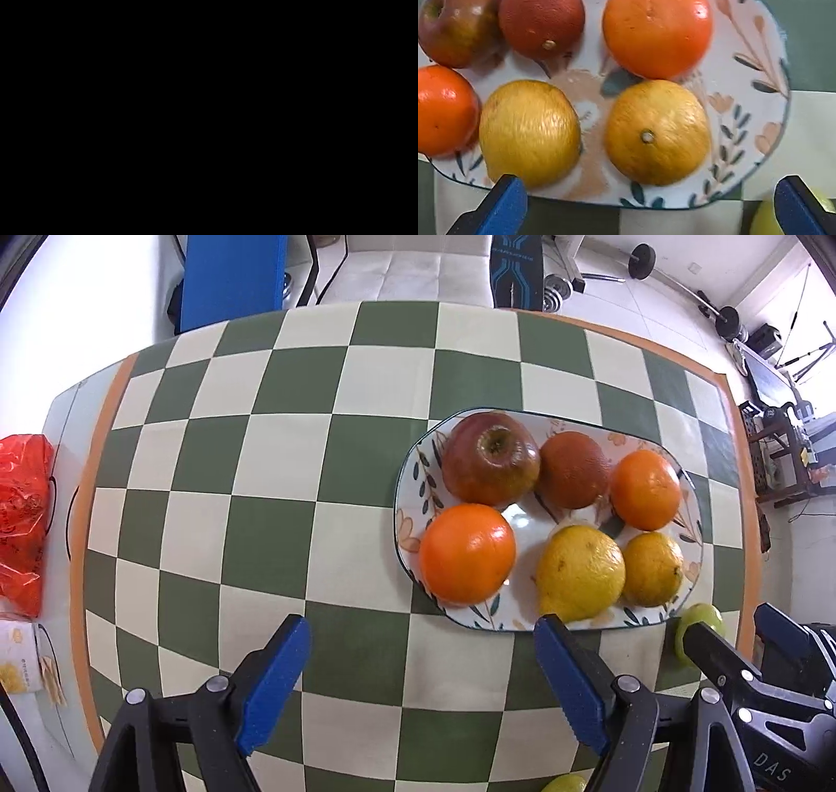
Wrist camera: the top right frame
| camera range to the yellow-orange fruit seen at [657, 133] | 14.9 cm |
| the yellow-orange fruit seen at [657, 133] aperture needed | 5.4 cm |
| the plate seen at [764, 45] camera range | 19.2 cm |
